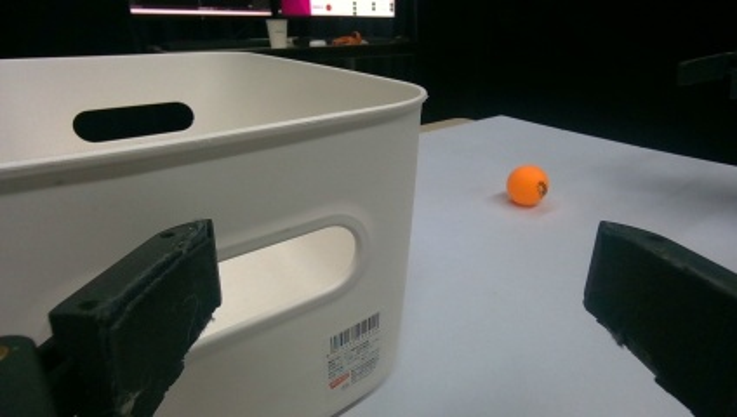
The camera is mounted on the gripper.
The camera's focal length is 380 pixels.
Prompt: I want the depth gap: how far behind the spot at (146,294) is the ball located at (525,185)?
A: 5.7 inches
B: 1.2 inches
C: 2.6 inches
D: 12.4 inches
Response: D

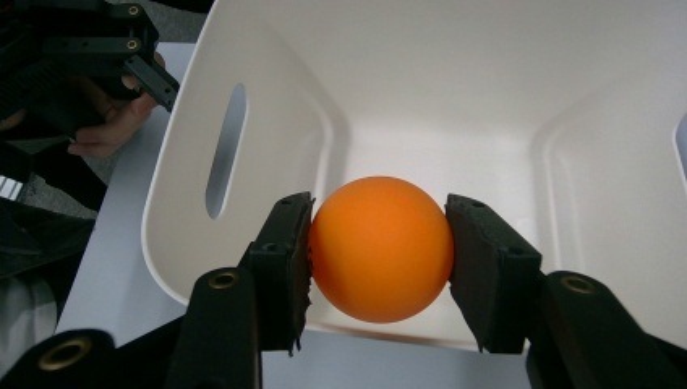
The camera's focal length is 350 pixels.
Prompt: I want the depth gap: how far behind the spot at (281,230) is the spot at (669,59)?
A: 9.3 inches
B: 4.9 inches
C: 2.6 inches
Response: B

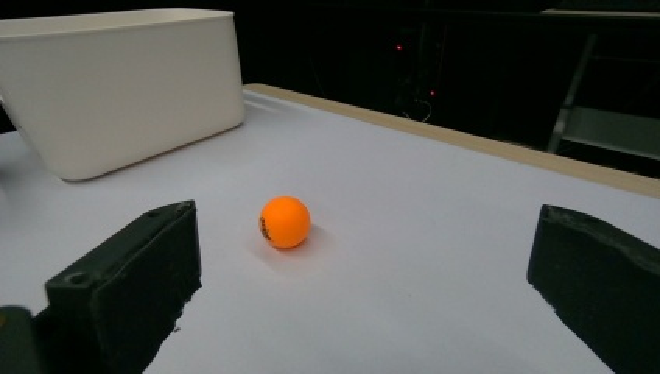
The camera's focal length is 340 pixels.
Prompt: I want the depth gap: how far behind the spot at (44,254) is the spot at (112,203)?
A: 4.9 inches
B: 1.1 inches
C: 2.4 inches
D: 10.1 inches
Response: C

